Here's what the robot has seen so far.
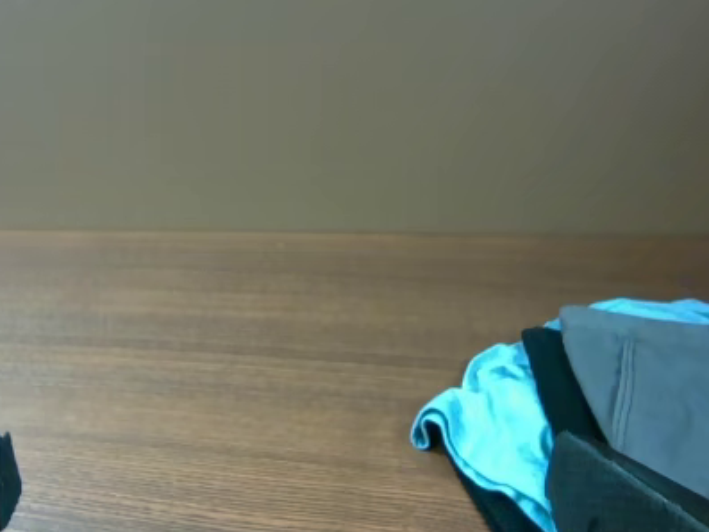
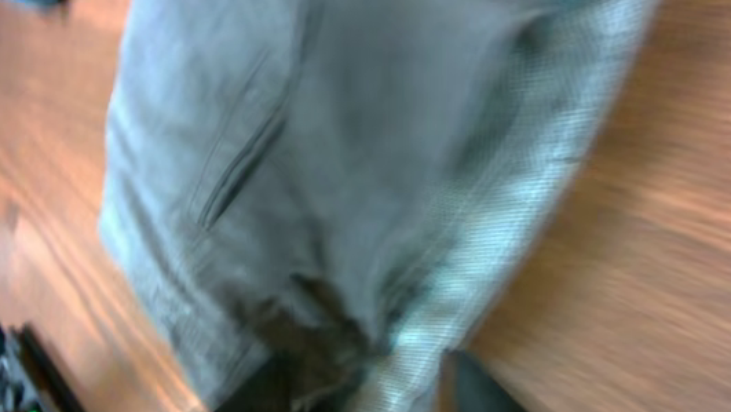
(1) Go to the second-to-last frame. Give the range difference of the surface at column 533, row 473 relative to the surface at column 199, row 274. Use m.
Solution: -0.241
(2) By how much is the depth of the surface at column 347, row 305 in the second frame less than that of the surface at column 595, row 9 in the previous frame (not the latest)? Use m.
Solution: 0.308
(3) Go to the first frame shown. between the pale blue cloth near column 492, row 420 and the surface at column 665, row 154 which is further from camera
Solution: surface at column 665, row 154
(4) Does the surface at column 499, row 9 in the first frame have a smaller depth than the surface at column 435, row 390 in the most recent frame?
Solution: No.
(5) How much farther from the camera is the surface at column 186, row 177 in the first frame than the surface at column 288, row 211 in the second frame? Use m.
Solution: 0.372
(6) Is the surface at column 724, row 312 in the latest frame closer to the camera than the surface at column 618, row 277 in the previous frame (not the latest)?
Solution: Yes.
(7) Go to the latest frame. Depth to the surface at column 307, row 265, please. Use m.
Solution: 0.235
